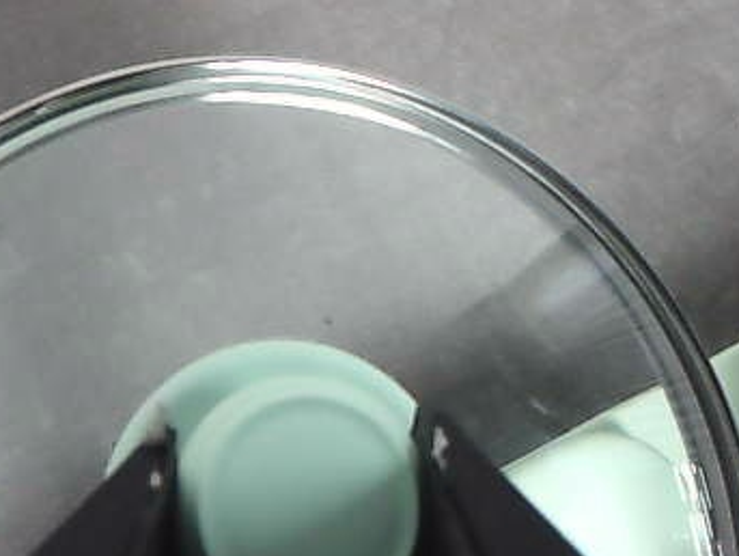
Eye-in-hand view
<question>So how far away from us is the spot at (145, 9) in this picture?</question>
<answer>Around 448 millimeters.</answer>
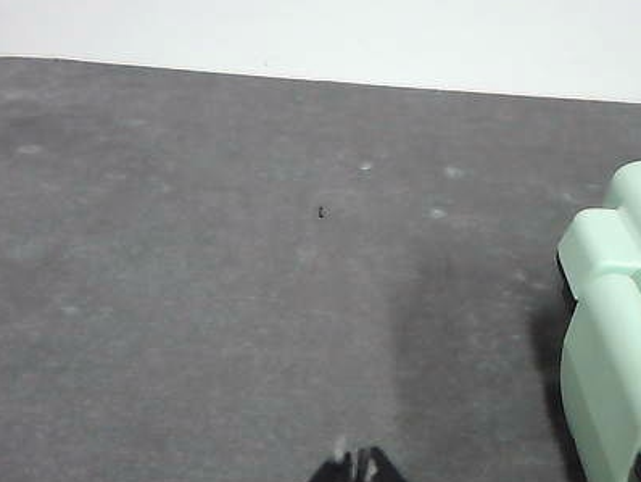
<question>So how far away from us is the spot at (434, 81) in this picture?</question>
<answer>Around 701 millimeters.</answer>
